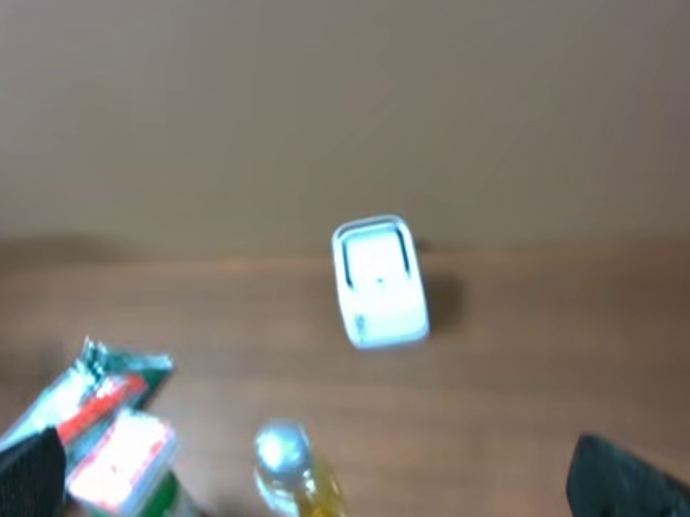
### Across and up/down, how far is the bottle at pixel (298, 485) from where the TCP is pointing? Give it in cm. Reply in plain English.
Correction is 1.2 cm to the left and 17.6 cm down.

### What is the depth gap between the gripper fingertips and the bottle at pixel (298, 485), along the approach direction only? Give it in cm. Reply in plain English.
Looks like 15.7 cm.

